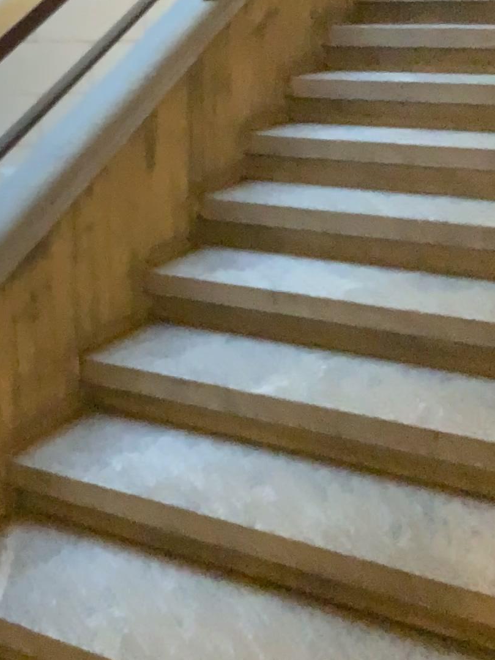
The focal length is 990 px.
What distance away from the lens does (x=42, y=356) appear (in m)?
2.39

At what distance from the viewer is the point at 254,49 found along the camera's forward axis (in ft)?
10.4

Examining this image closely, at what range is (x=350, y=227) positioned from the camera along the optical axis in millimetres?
2867

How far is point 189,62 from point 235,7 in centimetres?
33

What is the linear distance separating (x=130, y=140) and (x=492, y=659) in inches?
60.9

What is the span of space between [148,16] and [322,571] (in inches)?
64.3

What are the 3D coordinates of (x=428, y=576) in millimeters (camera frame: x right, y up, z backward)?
(336, -460, -1876)

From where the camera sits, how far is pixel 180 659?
1.86m

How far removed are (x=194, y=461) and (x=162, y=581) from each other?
306 millimetres

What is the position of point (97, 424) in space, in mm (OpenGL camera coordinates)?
(-378, -241, -2485)

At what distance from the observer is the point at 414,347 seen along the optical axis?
244 centimetres

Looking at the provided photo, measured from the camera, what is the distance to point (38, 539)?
224 centimetres

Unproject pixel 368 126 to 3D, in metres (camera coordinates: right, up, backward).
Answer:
(0.39, 0.65, -3.19)

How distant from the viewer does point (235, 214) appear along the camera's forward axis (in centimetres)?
302

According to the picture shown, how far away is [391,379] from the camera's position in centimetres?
236

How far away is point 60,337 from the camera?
2448 mm
